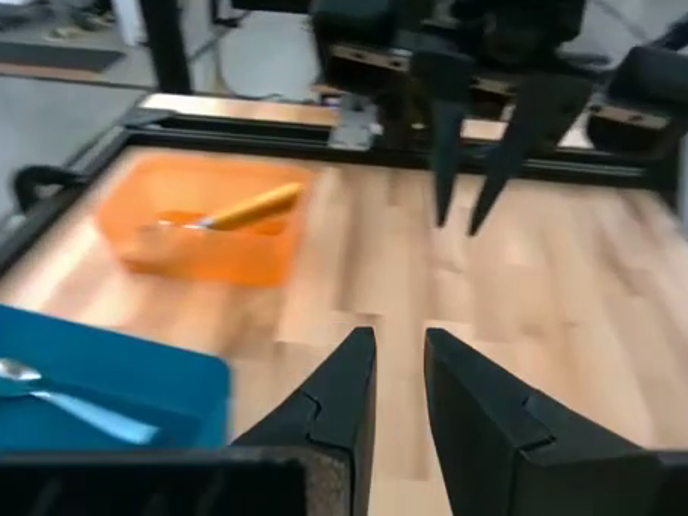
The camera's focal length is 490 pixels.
Tell me how far into the scene point (190,210) sits, measured from the camera. Answer in cm. Return JSON.
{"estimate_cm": 56.4}
For this image, is point (189,379) less than 20 cm away from the camera? Return JSON.
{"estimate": false}
Could you tell me how far apart point (448,204) and point (236,101) really are? Answer in cm. Return JSON.
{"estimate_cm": 64.8}
How far from the camera would you say point (12,352) is? Answer in cm. Return JSON.
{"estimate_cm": 37.9}
Now determine: point (607,305) or point (448,204), which is farther from the camera? Return JSON.
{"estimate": "point (607,305)"}
What's the camera's distance to point (236,101)? Answer in cm. Return JSON.
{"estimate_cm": 79.3}
How far apart, point to point, are point (189,379) and point (494,317)? Answer in cm. Return JSON.
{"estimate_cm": 27.7}
distance from point (607,305) to point (12,352)? Answer in cm. Return JSON.
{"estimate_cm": 52.7}
